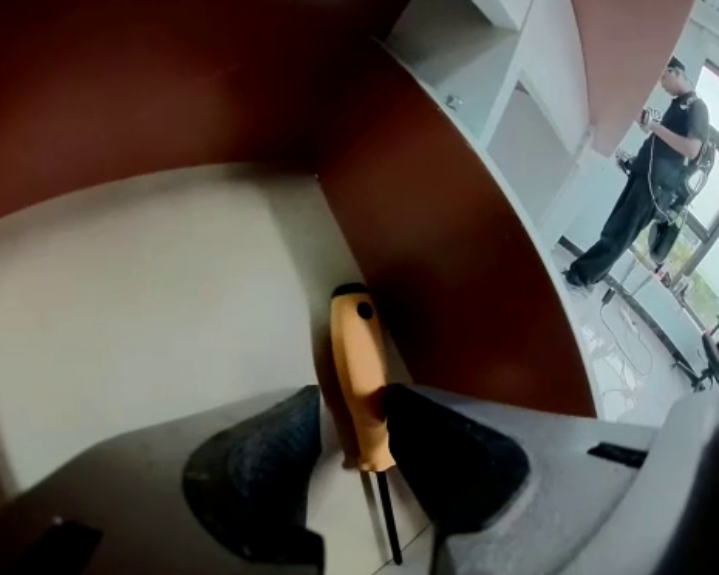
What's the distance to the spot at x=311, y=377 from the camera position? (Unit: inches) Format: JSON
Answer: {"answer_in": 4}
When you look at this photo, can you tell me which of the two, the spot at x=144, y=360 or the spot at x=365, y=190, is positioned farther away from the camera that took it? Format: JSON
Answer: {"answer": "spot at x=365, y=190"}
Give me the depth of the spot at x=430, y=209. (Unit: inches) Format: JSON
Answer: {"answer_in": 4}
